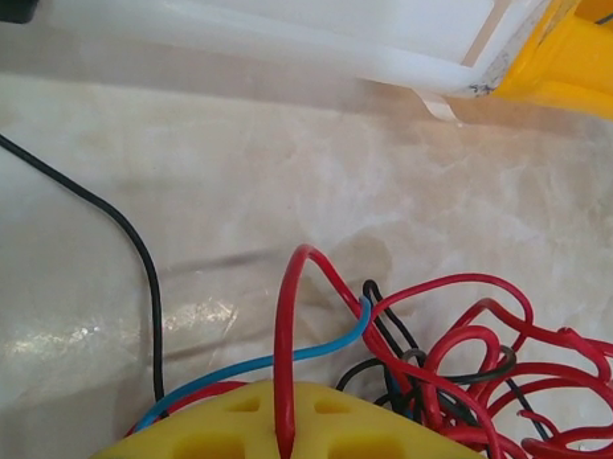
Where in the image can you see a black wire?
(66, 183)

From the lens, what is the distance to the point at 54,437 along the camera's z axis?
0.316 ft

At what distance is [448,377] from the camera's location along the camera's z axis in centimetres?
13.9

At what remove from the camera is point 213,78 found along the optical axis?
0.432ft

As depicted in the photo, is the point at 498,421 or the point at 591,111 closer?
the point at 498,421

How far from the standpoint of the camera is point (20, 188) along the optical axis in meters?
0.10

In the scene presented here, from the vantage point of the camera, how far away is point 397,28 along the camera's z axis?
0.12m

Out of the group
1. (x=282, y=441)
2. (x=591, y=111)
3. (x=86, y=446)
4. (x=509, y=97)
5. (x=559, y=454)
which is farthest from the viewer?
(x=591, y=111)

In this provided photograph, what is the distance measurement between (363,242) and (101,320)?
7.7cm

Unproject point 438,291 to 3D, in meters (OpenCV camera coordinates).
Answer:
(0.042, 0.020, 0.169)

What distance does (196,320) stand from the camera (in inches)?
4.63

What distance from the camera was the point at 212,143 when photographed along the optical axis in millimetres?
128

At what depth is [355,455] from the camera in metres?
0.07

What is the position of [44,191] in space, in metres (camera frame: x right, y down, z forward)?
(-0.053, -0.008, 0.102)

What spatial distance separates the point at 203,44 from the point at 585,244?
0.660ft

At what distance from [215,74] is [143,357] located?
7.2 cm

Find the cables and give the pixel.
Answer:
(540, 369)

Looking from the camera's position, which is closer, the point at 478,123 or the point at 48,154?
the point at 48,154

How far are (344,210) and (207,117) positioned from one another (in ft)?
0.16
